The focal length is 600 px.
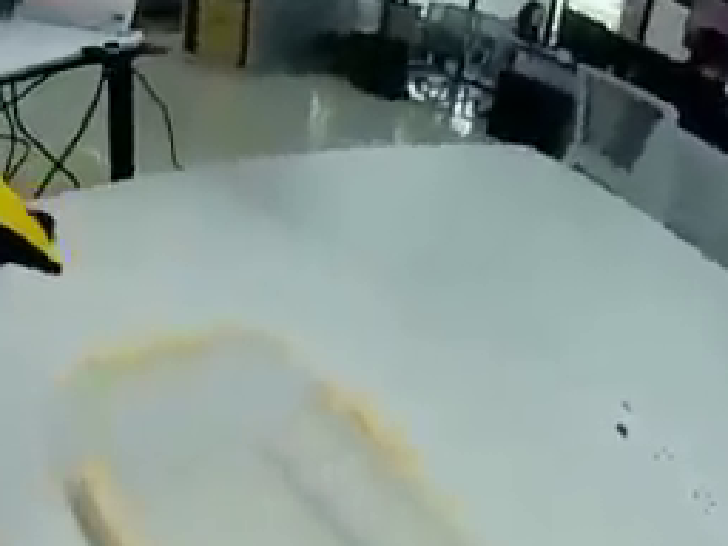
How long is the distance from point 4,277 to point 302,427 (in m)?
0.27

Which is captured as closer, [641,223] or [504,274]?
[504,274]

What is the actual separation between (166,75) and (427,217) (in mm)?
4134

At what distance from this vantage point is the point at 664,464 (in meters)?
0.39

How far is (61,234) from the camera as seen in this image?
1.563 ft

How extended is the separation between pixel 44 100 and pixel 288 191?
302.6cm

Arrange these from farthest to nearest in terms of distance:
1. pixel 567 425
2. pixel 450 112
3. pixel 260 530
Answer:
pixel 450 112
pixel 567 425
pixel 260 530

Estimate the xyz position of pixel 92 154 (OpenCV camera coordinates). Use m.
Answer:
(-1.035, -0.519, 2.203)

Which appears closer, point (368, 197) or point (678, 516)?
point (678, 516)

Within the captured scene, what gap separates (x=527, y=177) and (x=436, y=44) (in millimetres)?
4418

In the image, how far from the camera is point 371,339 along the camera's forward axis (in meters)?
0.42

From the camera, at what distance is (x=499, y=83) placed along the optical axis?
4.12 meters

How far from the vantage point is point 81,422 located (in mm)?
296

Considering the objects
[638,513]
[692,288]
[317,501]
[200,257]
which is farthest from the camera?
[692,288]

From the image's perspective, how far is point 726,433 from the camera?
0.45 m

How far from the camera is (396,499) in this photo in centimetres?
30.2

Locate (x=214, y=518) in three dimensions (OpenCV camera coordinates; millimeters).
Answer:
(-70, 118, 263)

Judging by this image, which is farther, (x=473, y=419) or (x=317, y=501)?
(x=473, y=419)

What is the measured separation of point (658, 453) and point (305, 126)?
10.836ft

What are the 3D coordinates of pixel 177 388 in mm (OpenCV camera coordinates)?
(-110, 67, 338)

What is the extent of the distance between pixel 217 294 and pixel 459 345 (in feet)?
0.60

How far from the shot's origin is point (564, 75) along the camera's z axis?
12.191ft

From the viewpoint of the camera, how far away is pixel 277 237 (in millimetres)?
531
